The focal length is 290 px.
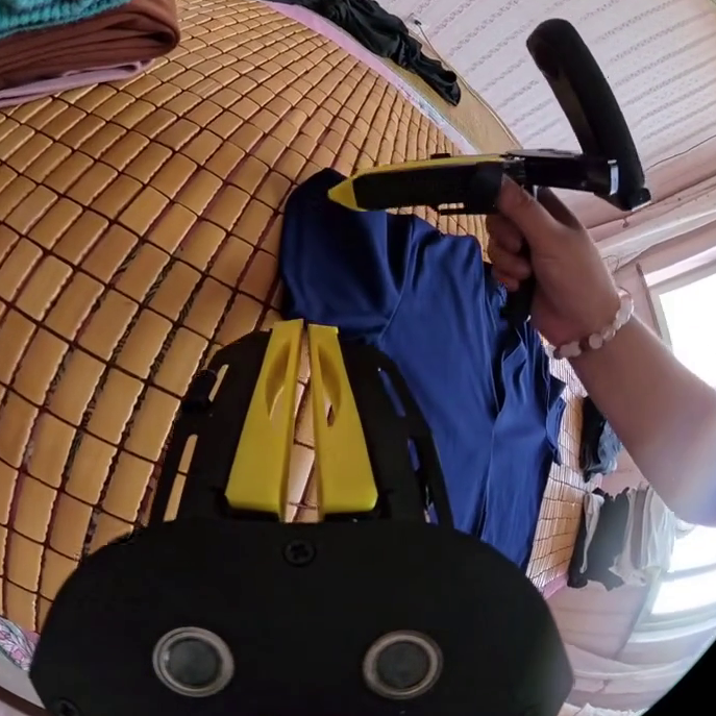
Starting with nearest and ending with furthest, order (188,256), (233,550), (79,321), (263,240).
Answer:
(233,550) < (79,321) < (188,256) < (263,240)

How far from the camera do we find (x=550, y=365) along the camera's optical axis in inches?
27.09

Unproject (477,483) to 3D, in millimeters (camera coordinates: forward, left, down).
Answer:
(379, -170, 175)

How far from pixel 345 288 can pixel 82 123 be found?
1.025 feet

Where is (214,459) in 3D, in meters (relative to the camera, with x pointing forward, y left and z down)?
(0.067, 0.035, 0.027)

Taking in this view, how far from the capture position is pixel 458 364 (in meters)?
0.39

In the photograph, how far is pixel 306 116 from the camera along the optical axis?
300mm

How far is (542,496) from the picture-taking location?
20.37 inches

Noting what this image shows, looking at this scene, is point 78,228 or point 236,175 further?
point 236,175

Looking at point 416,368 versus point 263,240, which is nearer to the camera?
point 263,240

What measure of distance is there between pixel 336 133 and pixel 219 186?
0.700ft

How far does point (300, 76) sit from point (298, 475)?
0.54m

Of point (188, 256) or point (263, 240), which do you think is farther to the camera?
point (263, 240)

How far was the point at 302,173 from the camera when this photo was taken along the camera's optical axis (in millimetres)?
275

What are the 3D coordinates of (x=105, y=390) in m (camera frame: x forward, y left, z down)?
(0.143, 0.159, 0.026)

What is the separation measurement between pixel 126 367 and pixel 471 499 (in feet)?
1.36

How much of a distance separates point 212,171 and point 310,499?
0.30 metres

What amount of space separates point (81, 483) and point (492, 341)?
21.35 inches

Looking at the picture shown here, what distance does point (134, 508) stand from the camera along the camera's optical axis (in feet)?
0.47

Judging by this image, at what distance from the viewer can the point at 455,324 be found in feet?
1.32

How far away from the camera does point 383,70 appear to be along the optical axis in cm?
50.6

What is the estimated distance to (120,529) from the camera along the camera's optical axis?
13.4 cm

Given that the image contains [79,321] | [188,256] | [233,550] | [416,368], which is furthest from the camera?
[416,368]
